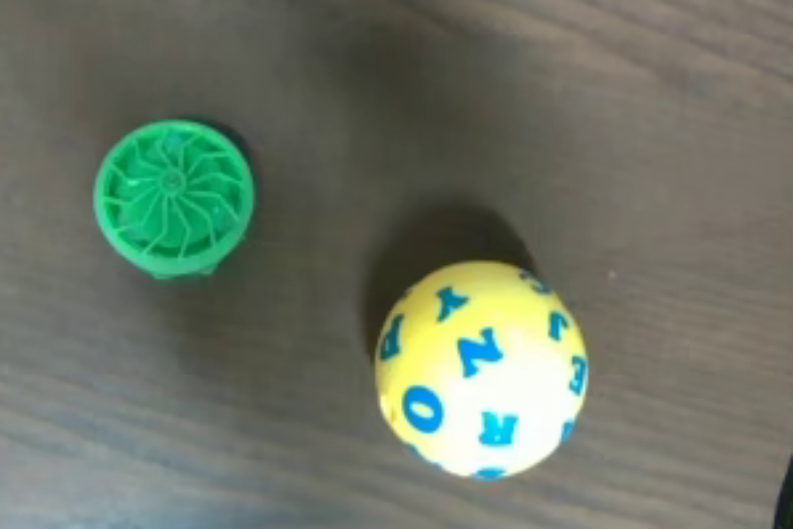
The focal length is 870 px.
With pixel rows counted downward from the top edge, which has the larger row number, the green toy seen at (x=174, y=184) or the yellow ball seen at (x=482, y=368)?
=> The yellow ball.
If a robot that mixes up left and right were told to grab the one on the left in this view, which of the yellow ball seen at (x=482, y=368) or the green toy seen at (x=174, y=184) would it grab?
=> The yellow ball.
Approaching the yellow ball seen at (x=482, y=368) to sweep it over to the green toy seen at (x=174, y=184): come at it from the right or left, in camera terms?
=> Right.
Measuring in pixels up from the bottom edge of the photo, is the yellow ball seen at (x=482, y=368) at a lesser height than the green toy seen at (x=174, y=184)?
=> Yes.
